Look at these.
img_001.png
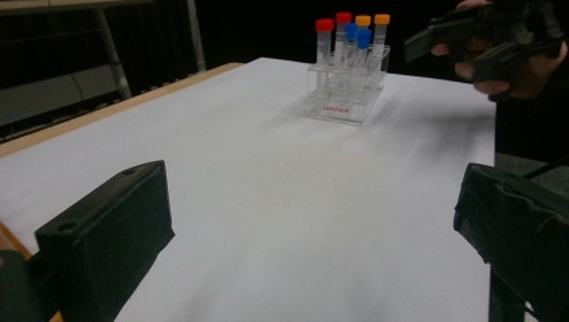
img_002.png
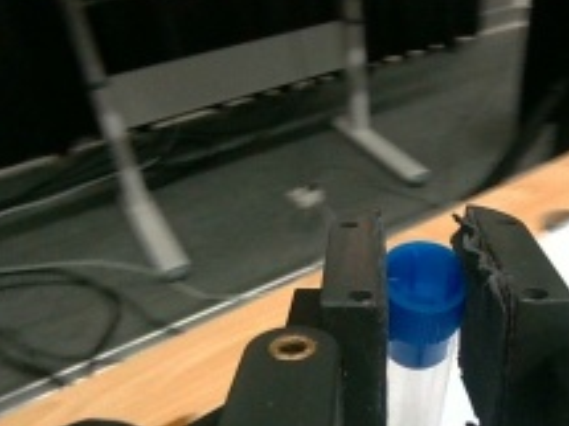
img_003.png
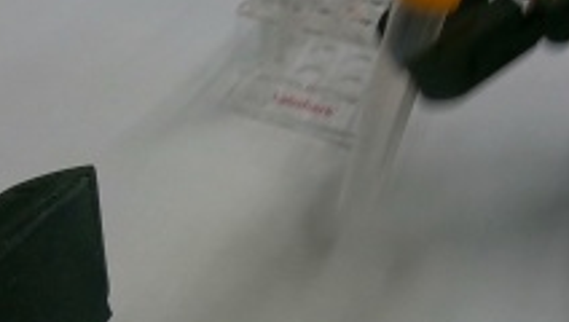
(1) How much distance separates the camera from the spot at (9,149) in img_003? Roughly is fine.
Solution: 0.33 metres
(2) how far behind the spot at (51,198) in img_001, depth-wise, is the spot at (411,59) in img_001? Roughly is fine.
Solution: 0.08 metres
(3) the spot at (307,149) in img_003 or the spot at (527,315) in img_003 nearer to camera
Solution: the spot at (527,315) in img_003
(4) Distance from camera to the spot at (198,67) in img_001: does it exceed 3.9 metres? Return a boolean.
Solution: false
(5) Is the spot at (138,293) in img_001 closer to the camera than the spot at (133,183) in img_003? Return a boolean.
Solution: true
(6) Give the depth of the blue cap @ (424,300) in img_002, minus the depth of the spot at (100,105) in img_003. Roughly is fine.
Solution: -0.27 metres
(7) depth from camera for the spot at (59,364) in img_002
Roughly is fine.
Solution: 1.30 metres
